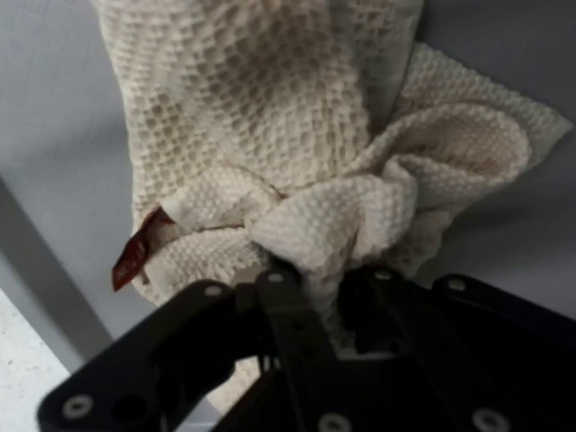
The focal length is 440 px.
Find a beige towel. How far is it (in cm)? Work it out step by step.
Pixel: (318, 150)
Edges: (134, 172), (521, 172)
Apparent size = 521 - 134 = 387 px
Physical size ≈ 12.6 cm
Depth = focal length * physical size / apparent size = 440 * 12.6 / 387 = 14.3 cm
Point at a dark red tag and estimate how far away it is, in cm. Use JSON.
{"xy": [137, 251], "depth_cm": 16.3}
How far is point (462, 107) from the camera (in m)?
0.14
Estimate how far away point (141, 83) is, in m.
0.14
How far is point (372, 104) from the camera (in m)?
0.14
